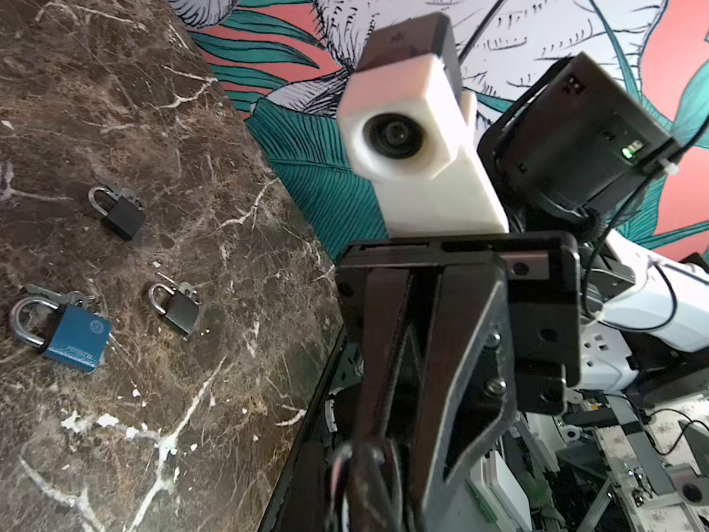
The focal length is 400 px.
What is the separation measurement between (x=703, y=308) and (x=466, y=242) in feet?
0.96

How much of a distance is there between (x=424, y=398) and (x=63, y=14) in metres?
0.51

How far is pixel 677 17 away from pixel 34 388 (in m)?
0.79

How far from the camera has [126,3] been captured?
0.49 metres

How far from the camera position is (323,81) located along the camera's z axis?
0.65m

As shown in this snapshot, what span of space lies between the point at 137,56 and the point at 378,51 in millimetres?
471

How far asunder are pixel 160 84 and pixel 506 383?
518 millimetres

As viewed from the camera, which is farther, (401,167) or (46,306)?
(46,306)

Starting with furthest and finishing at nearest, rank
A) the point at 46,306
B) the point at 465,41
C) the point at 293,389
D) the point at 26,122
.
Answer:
the point at 465,41 → the point at 293,389 → the point at 26,122 → the point at 46,306

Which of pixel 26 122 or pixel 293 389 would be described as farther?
pixel 293 389

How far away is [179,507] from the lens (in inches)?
12.32

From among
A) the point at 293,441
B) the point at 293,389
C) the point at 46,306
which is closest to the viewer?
the point at 46,306

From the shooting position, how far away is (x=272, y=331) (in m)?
0.49

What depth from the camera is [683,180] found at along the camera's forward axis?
609mm

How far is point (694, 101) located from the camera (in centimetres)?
56.1

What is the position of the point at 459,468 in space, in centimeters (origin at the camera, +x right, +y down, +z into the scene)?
(3.4, 6.1, 13.7)

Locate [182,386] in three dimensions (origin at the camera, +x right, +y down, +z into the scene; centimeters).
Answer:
(-15.3, 9.8, 35.4)

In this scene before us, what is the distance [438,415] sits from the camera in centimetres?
12.6

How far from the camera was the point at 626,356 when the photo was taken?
416mm

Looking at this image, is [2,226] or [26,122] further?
[26,122]

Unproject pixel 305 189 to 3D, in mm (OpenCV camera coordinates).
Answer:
(-95, -135, 736)

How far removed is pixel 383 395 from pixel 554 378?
7.6 cm

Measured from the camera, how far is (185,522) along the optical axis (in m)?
0.31
